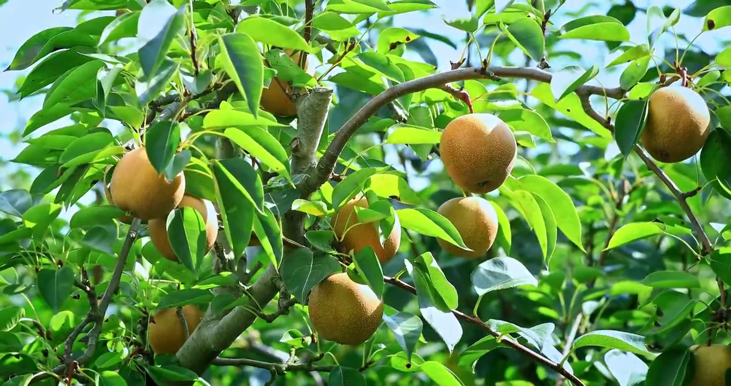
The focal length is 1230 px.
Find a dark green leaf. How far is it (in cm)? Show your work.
Location: (245, 66)
Opposite edges: (236, 33), (256, 116)
Span in the image = sqrt((256 - 236)^2 + (116 - 33)^2) = 85 px
True span: about 8.2 cm
Distance = focal length * true span / span in the image = 1230 * 8.2 / 85 = 118.7 cm
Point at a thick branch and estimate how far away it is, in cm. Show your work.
Location: (423, 86)
Opposite edges: (304, 183), (620, 88)
Span in the image = sqrt((620 - 304)^2 + (183 - 88)^2) = 330 px
True span: about 37.8 cm
Distance = focal length * true span / span in the image = 1230 * 37.8 / 330 = 140.9 cm
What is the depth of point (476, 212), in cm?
157.3
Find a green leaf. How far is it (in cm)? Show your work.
Location: (234, 207)
Opposite edges: (223, 164), (243, 252)
Span in the image = sqrt((243 - 223)^2 + (252 - 164)^2) = 90 px
True span: about 9.4 cm
Distance = focal length * true span / span in the image = 1230 * 9.4 / 90 = 128.5 cm
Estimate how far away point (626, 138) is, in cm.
141.2
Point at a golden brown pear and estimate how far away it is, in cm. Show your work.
Location: (478, 152)
Opposite edges: (468, 114), (487, 191)
Span in the image = sqrt((487 - 468)^2 + (191 - 114)^2) = 79 px
True span: about 9.5 cm
Distance = focal length * true span / span in the image = 1230 * 9.5 / 79 = 147.9 cm
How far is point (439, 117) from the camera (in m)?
1.698
